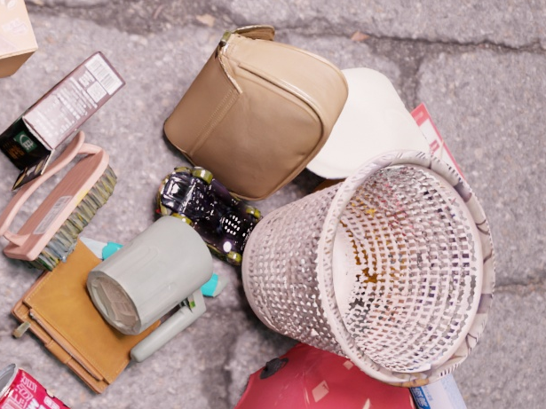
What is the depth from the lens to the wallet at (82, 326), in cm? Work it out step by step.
Edges: (41, 274), (130, 362)
Real size parallel to the image plane ≈ 12.8 cm
Size in the image = √((130 − 41)² + (362 − 274)²) = 125 px
Focal length ≈ 810 px
Depth = focal length × real size / size in the image = 810 × 12.8 / 125 = 82.9 cm
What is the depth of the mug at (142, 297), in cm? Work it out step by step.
Edges: (107, 322), (207, 246)
Real size parallel to the image plane ≈ 12.8 cm
Size in the image = √((207 − 107)² + (322 − 246)²) = 126 px
Depth = focal length × real size / size in the image = 810 × 12.8 / 126 = 82.3 cm
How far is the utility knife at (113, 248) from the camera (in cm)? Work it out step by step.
Edges: (82, 242), (225, 286)
Real size parallel to the image plane ≈ 16.2 cm
Size in the image = √((225 − 82)² + (286 − 242)²) = 150 px
Depth = focal length × real size / size in the image = 810 × 16.2 / 150 = 87.5 cm
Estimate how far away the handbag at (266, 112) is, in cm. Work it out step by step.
Edges: (322, 57), (229, 191)
Real size parallel to the image plane ≈ 16.8 cm
Size in the image = √((322 − 229)² + (191 − 57)²) = 163 px
Depth = focal length × real size / size in the image = 810 × 16.8 / 163 = 83.5 cm
